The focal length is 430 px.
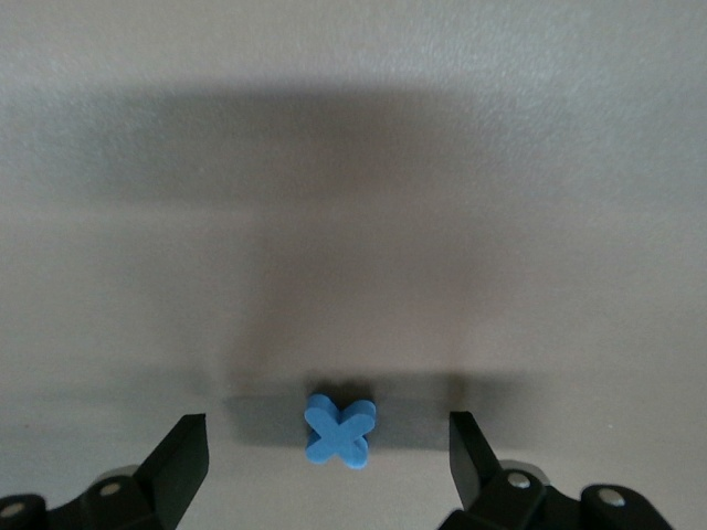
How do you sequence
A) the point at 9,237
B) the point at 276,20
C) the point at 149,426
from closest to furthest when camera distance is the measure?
the point at 276,20 < the point at 9,237 < the point at 149,426

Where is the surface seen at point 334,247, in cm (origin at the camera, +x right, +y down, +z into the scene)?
(-0.7, -0.6, 13.2)

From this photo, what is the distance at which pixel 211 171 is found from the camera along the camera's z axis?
0.416 feet

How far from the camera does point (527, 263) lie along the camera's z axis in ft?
0.425

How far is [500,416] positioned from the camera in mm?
147

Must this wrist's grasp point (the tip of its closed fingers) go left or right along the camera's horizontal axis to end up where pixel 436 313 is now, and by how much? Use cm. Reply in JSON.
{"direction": "right", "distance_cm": 3.7}

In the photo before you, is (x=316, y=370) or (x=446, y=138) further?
(x=316, y=370)

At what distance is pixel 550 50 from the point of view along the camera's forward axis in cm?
11.1

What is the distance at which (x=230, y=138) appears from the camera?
123 millimetres

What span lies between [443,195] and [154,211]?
8.9 cm

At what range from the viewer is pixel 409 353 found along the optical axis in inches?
5.59

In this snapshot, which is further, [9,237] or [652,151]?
[9,237]

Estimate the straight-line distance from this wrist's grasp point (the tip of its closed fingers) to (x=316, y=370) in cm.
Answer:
3.0

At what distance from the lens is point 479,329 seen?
13.8 cm

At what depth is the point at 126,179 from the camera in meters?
0.129

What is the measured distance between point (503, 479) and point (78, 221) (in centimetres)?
14.5

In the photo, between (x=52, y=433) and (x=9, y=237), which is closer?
(x=9, y=237)

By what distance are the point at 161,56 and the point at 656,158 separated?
0.140 metres

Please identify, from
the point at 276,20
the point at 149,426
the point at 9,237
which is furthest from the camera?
the point at 149,426

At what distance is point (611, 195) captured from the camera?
121 millimetres

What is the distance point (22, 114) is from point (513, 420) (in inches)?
7.21

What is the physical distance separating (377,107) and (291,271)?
0.181 feet

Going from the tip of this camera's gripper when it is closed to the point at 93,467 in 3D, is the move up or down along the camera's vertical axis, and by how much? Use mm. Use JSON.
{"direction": "down", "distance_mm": 20}

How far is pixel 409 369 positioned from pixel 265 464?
6.8cm

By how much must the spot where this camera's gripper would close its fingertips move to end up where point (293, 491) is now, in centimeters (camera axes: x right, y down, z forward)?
(-1.3, 2.8, 0.1)

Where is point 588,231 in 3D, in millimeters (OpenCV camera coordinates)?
(68, -10, 125)

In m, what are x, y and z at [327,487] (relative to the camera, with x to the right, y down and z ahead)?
(-0.011, 0.085, 0.163)
